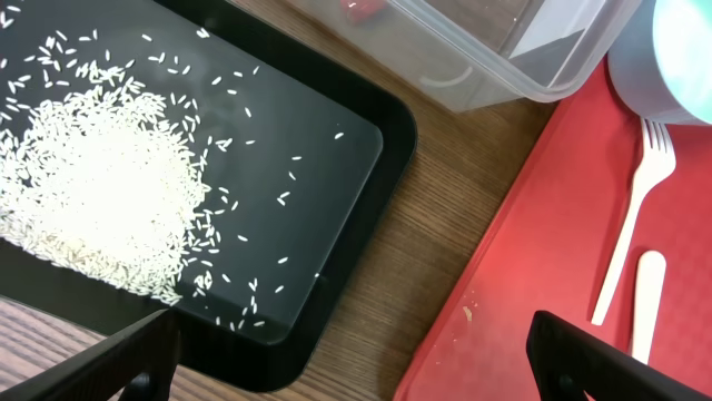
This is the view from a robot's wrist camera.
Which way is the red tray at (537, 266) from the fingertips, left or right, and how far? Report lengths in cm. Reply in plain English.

Measured sideways from the fingers, the position of the red tray at (537, 266) is 13.6 cm to the right.

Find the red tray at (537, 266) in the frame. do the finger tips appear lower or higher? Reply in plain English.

The finger tips are lower in the frame.

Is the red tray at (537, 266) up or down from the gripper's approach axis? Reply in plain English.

In the tool frame, the vertical direction toward the red tray at (537, 266) is down.

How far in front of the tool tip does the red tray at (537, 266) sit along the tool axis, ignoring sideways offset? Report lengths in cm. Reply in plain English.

The approach depth from the fingertips to the red tray at (537, 266) is about 15.0 cm.

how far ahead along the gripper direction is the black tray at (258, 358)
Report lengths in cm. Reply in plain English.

Looking down the gripper's axis, the fingertips are behind the black tray at (258, 358) by 9.1 cm.

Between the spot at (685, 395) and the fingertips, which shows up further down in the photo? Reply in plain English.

The spot at (685, 395) is further down in the photo.

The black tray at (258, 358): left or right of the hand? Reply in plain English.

To bring the tool in line with the black tray at (258, 358), nudge it left.

